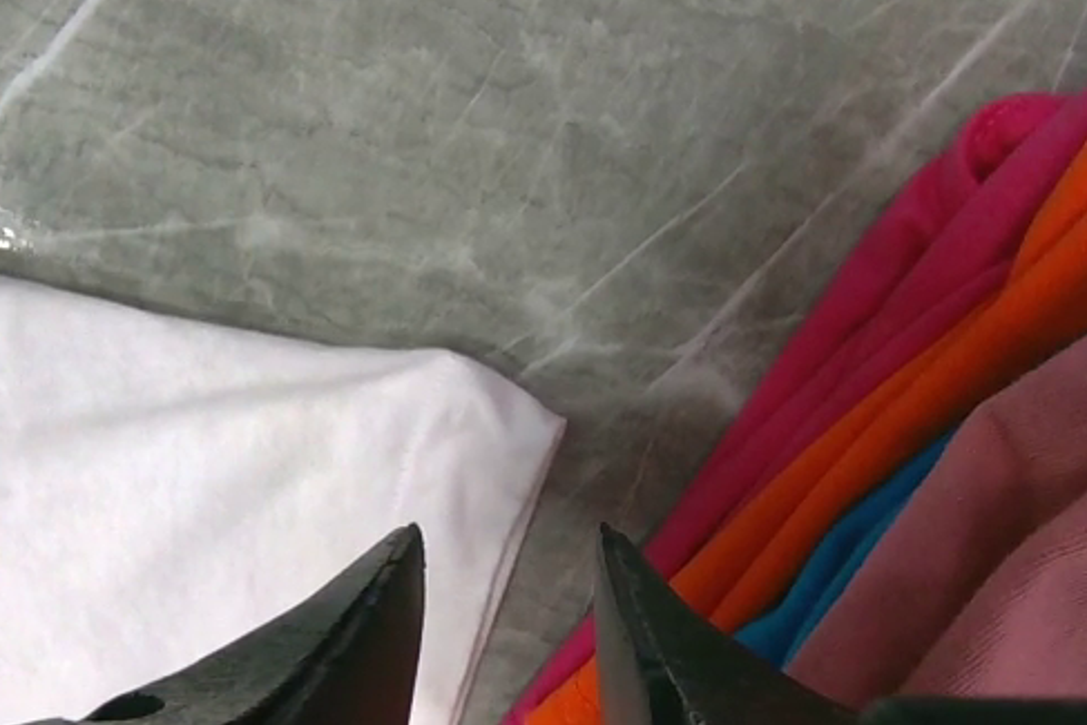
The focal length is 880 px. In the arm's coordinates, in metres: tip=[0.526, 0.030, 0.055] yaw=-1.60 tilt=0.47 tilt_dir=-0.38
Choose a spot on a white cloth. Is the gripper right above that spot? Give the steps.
White cloth: at (65, 489)
Spot straight below the gripper: (485, 459)
Gap right in the image ≈ -0.081 m
Gap up in the image ≈ 0.001 m
Image right, in the arm's axes = (cos(yaw), sin(yaw)) = (cos(-1.60), sin(-1.60)) = (-0.029, -1.000)
Image up, in the arm's axes = (-sin(yaw), cos(yaw)) = (1.000, -0.029)
Move = gap right × image right + gap up × image up = -0.081 × (-0.029, -1.000) + 0.001 × (1.000, -0.029) = (0.003, 0.081) m
Target = tip + move = (0.526, 0.030) + (0.003, 0.081) = (0.529, 0.111) m
Distance to move = √(0.003² + 0.081²) = 0.081 m
Lined up (within 0.02 m)? 0.081 ≥ 0.02, so no
